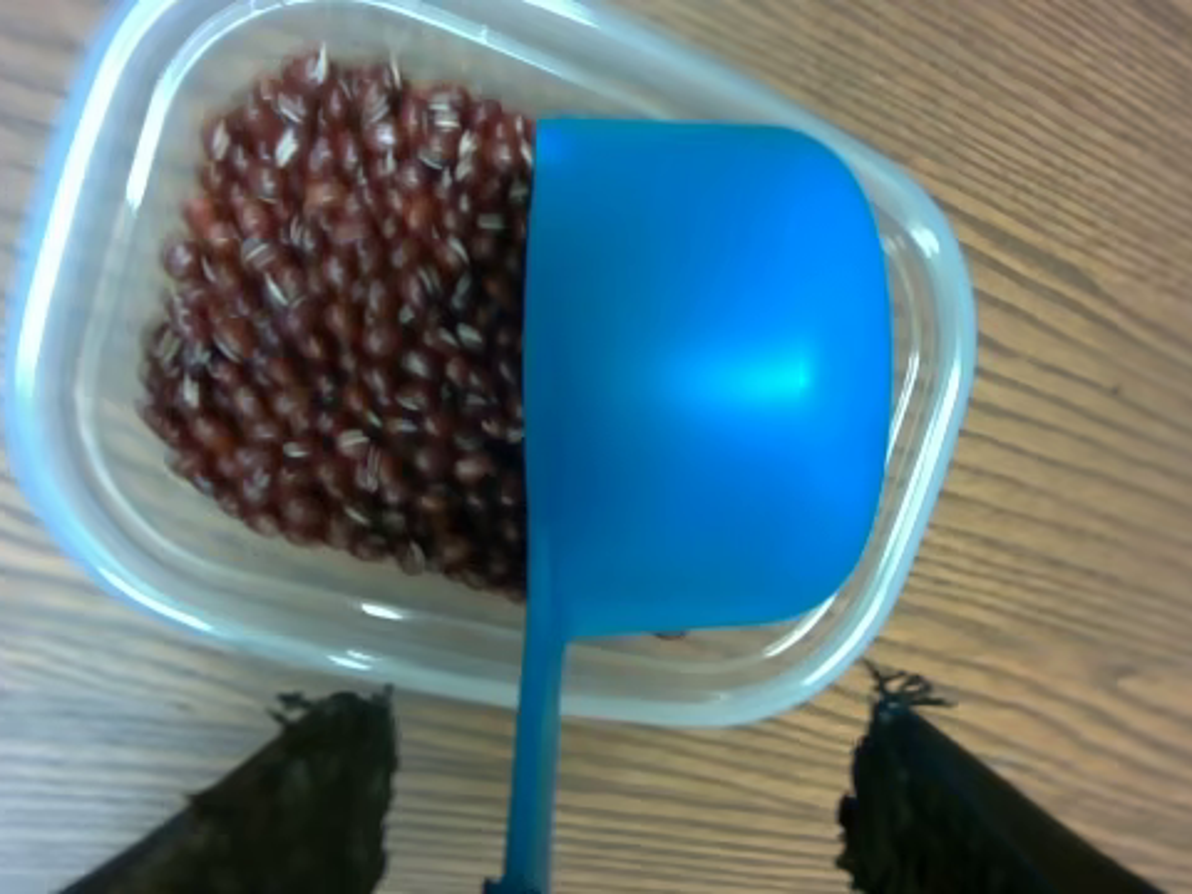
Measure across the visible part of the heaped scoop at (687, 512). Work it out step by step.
True span ≈ 4.8 cm
Edges: (530, 503), (870, 523)
Span in the image = √((870 - 530)² + (523 - 503)²) = 341 px
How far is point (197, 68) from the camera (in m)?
0.118
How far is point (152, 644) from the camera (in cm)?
19.2
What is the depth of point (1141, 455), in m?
0.274
